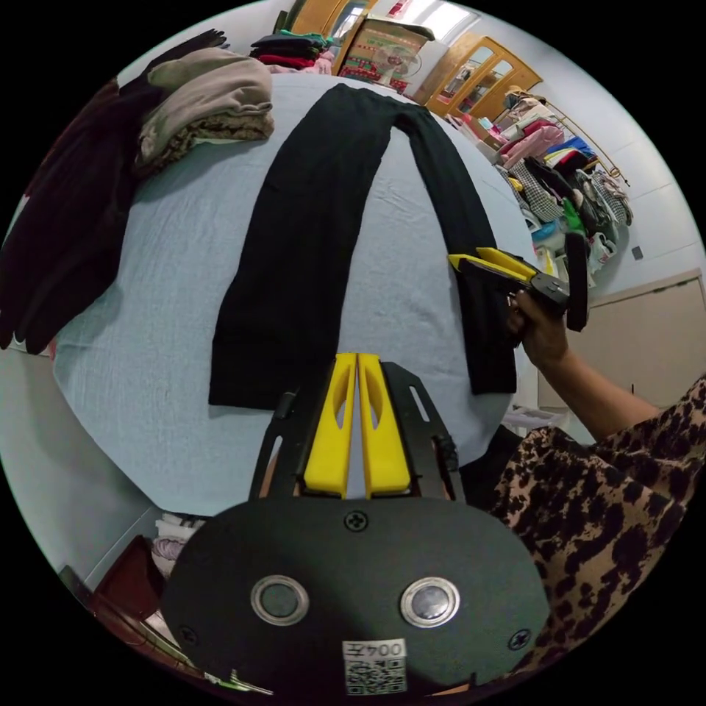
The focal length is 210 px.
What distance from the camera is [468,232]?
1.086ft

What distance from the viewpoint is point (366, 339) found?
9.71 inches

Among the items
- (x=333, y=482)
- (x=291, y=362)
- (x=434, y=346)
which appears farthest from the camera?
(x=434, y=346)

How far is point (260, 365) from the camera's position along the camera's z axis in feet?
0.669

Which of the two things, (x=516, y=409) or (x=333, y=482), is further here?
(x=516, y=409)

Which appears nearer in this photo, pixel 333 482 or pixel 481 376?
pixel 333 482

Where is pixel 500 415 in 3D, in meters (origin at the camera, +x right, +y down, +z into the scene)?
(0.268, 0.102, 0.317)

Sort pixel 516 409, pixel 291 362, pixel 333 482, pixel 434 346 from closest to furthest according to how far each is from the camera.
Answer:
pixel 333 482 < pixel 291 362 < pixel 434 346 < pixel 516 409

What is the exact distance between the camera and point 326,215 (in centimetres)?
24.1

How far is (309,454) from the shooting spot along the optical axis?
0.070 meters

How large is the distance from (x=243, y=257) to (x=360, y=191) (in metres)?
0.210

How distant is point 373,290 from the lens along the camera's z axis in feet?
0.839

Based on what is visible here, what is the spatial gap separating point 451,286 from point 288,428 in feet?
1.058

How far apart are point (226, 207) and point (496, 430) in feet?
1.845

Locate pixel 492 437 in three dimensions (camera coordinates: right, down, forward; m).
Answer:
(0.256, 0.145, 0.318)

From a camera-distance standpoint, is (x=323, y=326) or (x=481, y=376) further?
(x=481, y=376)

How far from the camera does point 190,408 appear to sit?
178mm

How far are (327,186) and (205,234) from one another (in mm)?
188

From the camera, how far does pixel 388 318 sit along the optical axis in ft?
0.848

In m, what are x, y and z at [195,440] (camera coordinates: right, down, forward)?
(-0.175, 0.089, 0.176)

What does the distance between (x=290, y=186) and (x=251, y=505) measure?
35.2cm

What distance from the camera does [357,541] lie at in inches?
1.61

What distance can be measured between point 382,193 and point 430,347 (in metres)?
0.270
